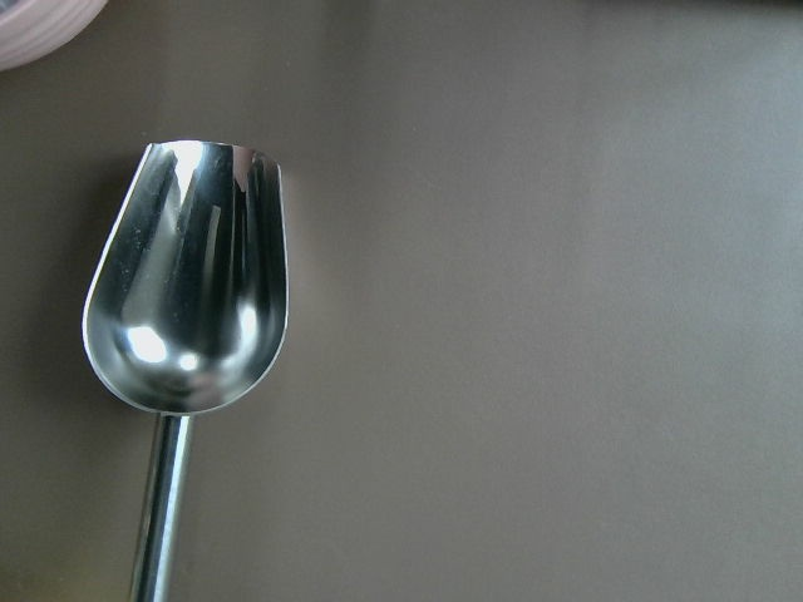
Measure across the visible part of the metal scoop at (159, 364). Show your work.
Physical span: about 8.1 cm
Edge pixels: (83, 337), (244, 394)
Span in the image = sqrt((244 - 83)^2 + (394 - 337)^2) = 171 px
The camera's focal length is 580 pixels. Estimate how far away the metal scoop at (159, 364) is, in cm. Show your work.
Distance from the camera = focal length * physical span / span in the image = 580 * 8.1 / 171 = 27.5 cm
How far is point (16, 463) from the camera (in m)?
0.32
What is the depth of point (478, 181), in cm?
33.7
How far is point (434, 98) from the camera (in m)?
0.33
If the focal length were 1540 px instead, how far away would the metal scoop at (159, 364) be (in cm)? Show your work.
Distance from the camera = focal length * physical span / span in the image = 1540 * 8.1 / 171 = 72.9 cm
